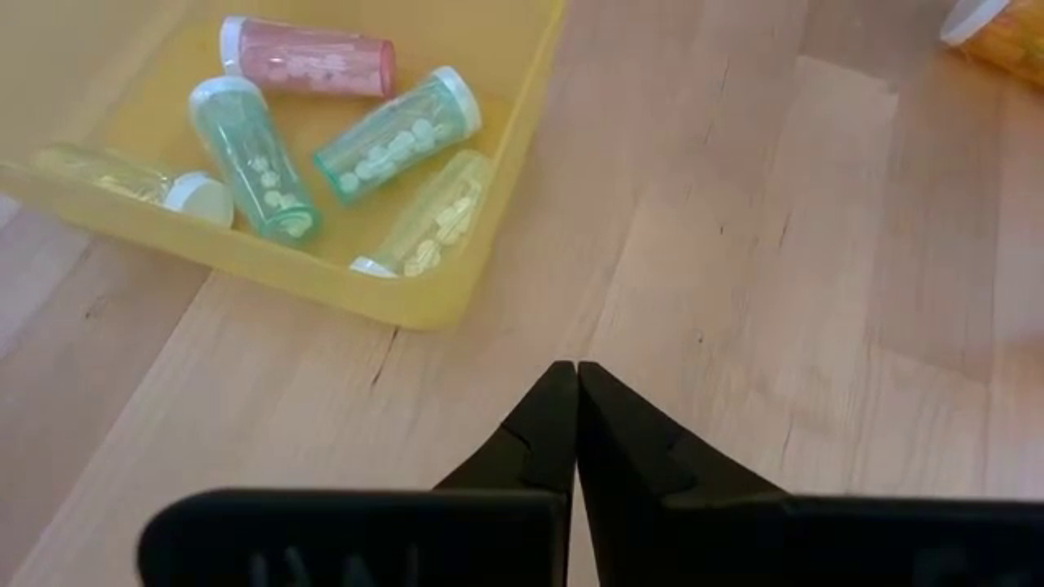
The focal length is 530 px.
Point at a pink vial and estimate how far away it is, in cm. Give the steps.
Pixel: (310, 59)
Endpoints: (221, 48), (394, 73)
Size in the image = √((394 - 221)² + (73 - 48)²) = 175 px
True size ≈ 6.6 cm
Depth = focal length × true size / size in the image = 530 × 6.6 / 175 = 20.0 cm
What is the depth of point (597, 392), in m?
0.088
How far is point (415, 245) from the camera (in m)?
0.204
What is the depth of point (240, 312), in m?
0.194
